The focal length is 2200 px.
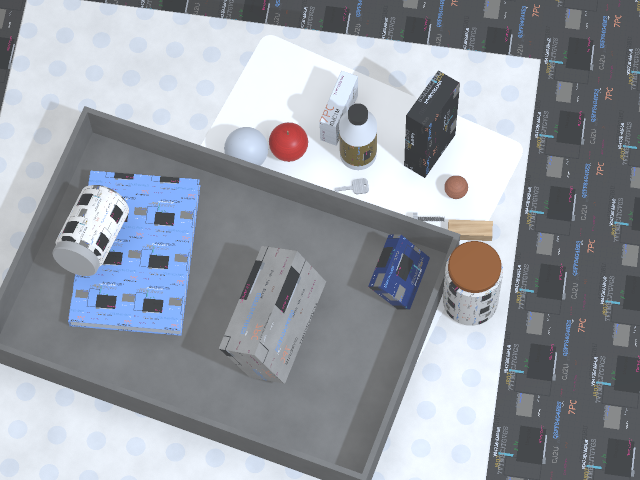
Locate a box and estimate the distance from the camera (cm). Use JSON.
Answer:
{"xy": [273, 314], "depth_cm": 315.1}

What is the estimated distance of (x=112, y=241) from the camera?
10.624 feet

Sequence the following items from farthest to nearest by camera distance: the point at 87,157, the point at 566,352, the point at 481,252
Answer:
1. the point at 566,352
2. the point at 87,157
3. the point at 481,252

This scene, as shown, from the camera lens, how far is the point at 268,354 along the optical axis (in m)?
3.152

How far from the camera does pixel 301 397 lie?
3.217 metres

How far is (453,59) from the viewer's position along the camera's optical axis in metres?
3.424

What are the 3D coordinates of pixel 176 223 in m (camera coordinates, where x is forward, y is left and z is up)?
(3.302, 0.215, 0.025)

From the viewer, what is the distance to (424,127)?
125.52 inches

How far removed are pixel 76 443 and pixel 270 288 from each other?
36.3cm

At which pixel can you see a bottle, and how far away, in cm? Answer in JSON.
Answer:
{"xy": [358, 137], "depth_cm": 325.7}

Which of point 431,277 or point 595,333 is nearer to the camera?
point 431,277

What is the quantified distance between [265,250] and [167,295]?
6.60 inches

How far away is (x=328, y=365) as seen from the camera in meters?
3.235

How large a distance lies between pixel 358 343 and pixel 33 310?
486mm

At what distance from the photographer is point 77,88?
3.418 m

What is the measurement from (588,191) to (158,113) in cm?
119.4

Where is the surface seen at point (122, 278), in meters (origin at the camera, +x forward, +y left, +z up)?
(3.270, 0.293, -0.057)

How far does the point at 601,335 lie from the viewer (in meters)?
4.190

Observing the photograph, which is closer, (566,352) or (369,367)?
(369,367)
